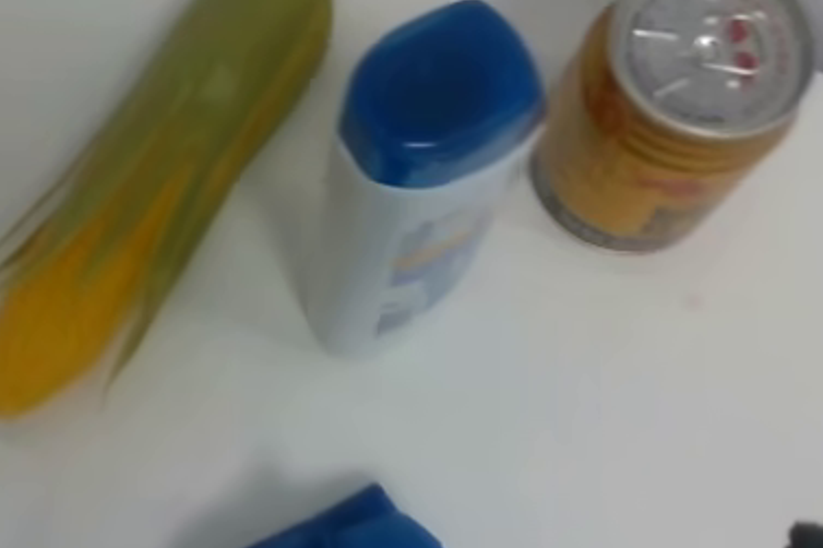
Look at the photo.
Question: Estimate the distance from the camera to the can located at 684,86. [cm] A rough figure will do. Tell me briefly.
Answer: It's about 37 centimetres away.

Question: Ignore everything else; how wide is the blue cap located at 446,90? [cm] A rough figure will do. Tell me briefly.
Answer: Close to 4 centimetres.

Question: What's the depth of the blue cap located at 446,90 in this frame? [cm] A rough figure will do. Tell me briefly.
Answer: Roughly 29 centimetres from the viewpoint.

